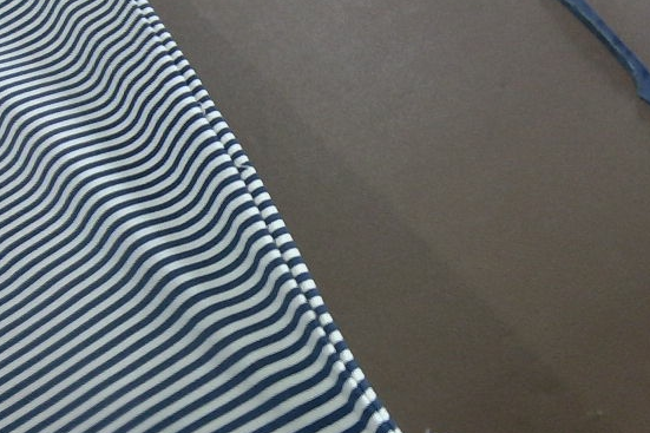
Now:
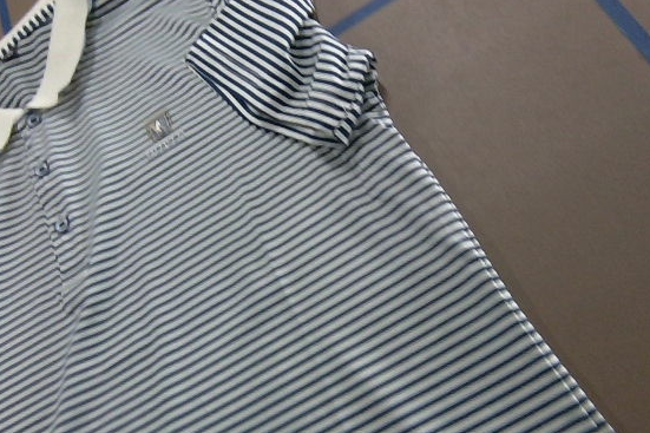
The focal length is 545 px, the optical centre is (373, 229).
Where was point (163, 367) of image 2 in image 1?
out of view
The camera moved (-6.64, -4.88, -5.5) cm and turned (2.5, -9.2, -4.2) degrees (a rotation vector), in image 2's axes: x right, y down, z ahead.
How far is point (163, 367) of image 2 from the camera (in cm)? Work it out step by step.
Same point in image 1: out of view, so can't triangulate
Estimated depth ≈ 32.8 cm
